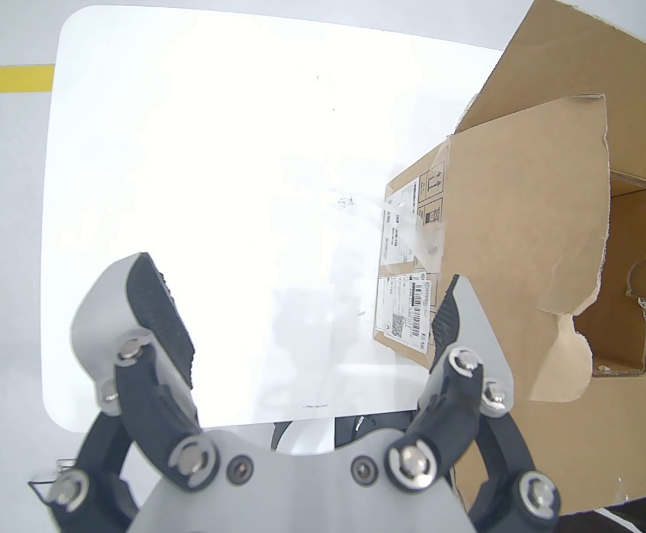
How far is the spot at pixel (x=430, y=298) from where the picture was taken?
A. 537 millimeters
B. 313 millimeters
B
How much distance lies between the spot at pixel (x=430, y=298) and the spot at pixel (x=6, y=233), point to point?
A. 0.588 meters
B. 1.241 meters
B
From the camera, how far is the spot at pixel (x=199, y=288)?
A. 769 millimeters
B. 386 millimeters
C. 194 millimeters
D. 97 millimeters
B
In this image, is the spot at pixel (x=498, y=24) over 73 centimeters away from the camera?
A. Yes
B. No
A
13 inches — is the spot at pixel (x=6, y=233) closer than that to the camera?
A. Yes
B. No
B
